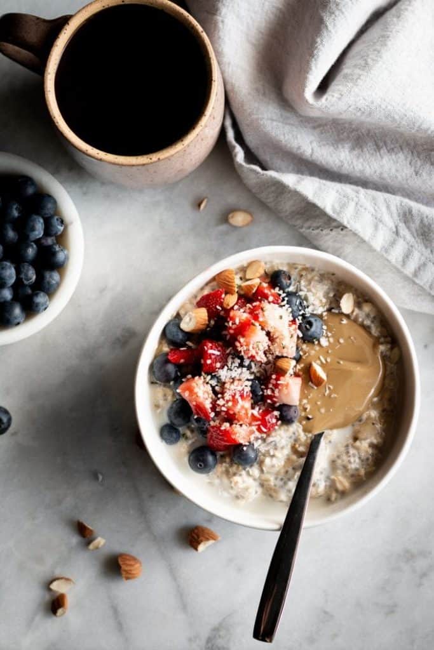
Ignore everything else; how wide is the bowl of oats located at (278, 386)? [cm]

Around 15.2 cm.

How wide does the coffee located at (132, 80) measure? [cm]

Around 7.9 cm.

Is the white bowl located at (268, 507) more than 30 cm wide, edge to edge?

No.

